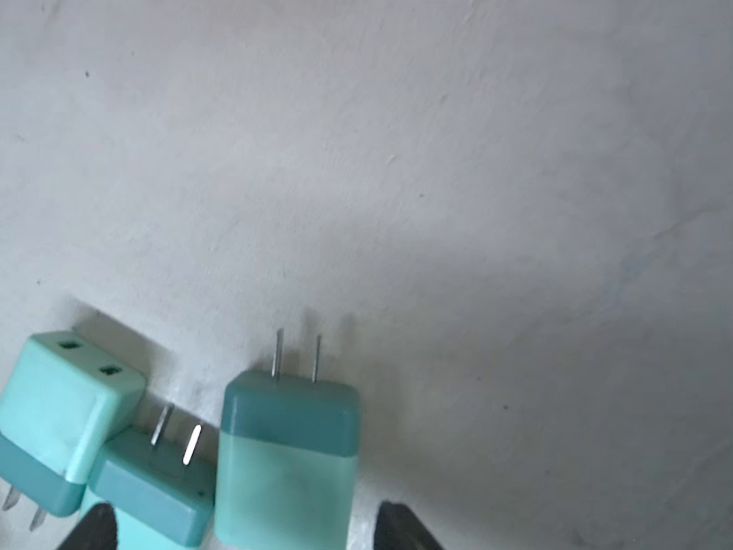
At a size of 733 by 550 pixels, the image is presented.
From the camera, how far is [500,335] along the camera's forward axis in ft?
0.53

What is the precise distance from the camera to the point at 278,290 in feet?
0.52

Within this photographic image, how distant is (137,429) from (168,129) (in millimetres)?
106

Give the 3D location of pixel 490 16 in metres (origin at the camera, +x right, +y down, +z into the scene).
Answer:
(0.037, -0.078, 0.163)

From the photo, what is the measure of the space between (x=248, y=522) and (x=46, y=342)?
8.7 cm

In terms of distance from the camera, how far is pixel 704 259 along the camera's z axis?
163 mm

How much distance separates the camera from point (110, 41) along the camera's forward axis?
0.16 meters

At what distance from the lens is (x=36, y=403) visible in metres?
0.13

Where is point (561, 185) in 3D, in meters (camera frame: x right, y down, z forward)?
(0.057, -0.026, 0.162)

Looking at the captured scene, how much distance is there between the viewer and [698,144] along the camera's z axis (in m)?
0.16

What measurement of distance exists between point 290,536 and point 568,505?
0.09 m

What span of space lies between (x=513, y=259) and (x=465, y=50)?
6.6 centimetres

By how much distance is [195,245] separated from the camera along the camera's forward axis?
15.7 cm

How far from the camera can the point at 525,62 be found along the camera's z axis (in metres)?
0.16

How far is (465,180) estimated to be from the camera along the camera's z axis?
16.1 cm

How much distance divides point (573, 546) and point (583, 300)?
7.0 cm

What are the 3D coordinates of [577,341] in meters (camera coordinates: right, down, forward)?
(0.061, 0.019, 0.161)

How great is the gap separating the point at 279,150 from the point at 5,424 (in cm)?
12.9
